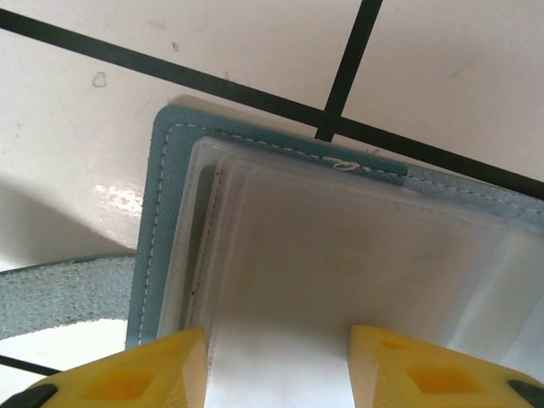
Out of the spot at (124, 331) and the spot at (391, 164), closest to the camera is the spot at (391, 164).
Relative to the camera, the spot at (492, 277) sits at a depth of 9.4 cm.
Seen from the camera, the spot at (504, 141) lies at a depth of 8.1 cm.
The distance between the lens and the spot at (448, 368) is 6.8 cm.
